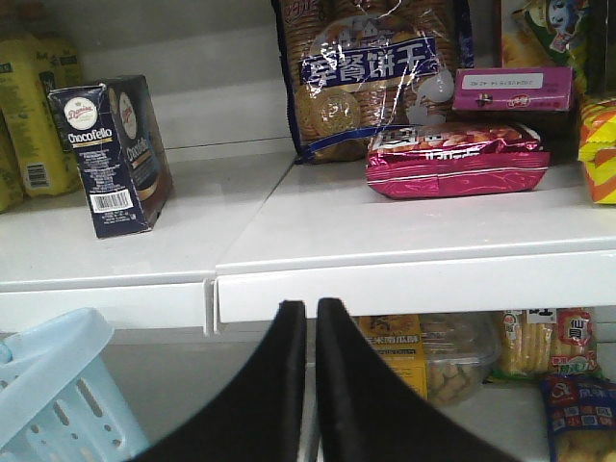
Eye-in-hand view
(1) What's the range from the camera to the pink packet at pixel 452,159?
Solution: About 33.7 centimetres from the camera.
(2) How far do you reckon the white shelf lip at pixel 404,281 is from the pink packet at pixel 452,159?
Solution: Roughly 11.5 centimetres in a straight line.
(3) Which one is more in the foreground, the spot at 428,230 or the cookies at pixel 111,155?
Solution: It looks like the spot at 428,230 is nearer.
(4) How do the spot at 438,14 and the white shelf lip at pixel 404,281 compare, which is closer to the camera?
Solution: That's the white shelf lip at pixel 404,281.
